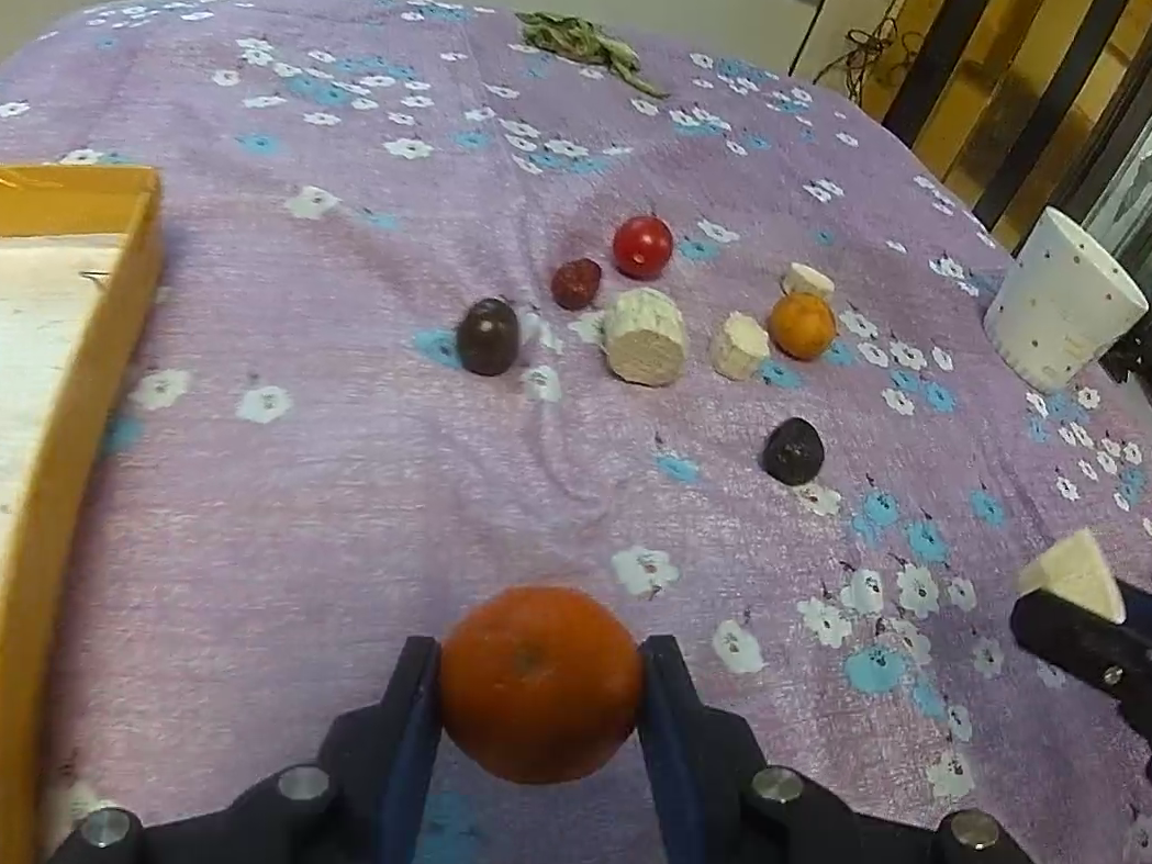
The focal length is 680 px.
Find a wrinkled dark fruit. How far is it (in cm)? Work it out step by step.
Pixel: (489, 339)
Endpoints: (488, 298), (488, 376)
Size in the image = 376 - 298 = 78 px
Actual size ≈ 2.8 cm
Depth = focal length · actual size / size in the image = 680 · 2.8 / 78 = 24.4 cm
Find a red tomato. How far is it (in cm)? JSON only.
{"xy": [641, 240], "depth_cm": 29.0}
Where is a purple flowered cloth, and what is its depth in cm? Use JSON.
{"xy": [305, 493], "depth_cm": 19.8}
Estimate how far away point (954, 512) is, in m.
0.269
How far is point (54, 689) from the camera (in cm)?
14.1
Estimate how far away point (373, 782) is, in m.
0.080
